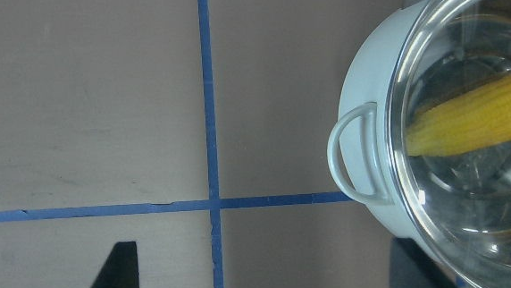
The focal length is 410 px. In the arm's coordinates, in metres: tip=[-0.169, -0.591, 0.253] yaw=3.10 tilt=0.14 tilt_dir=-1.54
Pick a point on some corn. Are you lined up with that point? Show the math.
Corn: pixel (471, 122)
Where the gripper would land: (243, 167)
Gap right in the picture ≈ 0.177 m
Gap up in the picture ≈ 0.046 m
Picture right, in the arm's axes = (cos(yaw), sin(yaw)) = (cos(3.10), sin(3.10)) = (-0.999, 0.042)
Picture up, in the arm's axes = (-sin(yaw), cos(yaw)) = (-0.042, -0.999)
Move = gap right × picture right + gap up × picture up = 0.177 × (-0.999, 0.042) + 0.046 × (-0.042, -0.999) = (-0.179, -0.039) m
Target = tip + move = (-0.169, -0.591) + (-0.179, -0.039) = (-0.348, -0.630) m
Length of the move = √((-0.179)² + (-0.039)²) = 0.183 m
Lined up (within 0.02 m)? 0.183 ≥ 0.02, so no
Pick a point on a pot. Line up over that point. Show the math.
Pot: pixel (443, 46)
Where the gripper would land: (243, 167)
Gap right in the picture ≈ 0.172 m
Gap up in the picture ≈ 0.111 m
Picture right, in the arm's axes = (cos(yaw), sin(yaw)) = (cos(3.10), sin(3.10)) = (-0.999, 0.042)
Picture up, in the arm's axes = (-sin(yaw), cos(yaw)) = (-0.042, -0.999)
Move = gap right × picture right + gap up × picture up = 0.172 × (-0.999, 0.042) + 0.111 × (-0.042, -0.999) = (-0.176, -0.104) m
Target = tip + move = (-0.169, -0.591) + (-0.176, -0.104) = (-0.345, -0.695) m
Length of the move = √((-0.176)² + (-0.104)²) = 0.204 m
Lined up to begin with (within 0.02 m)? 0.204 ≥ 0.02, so no
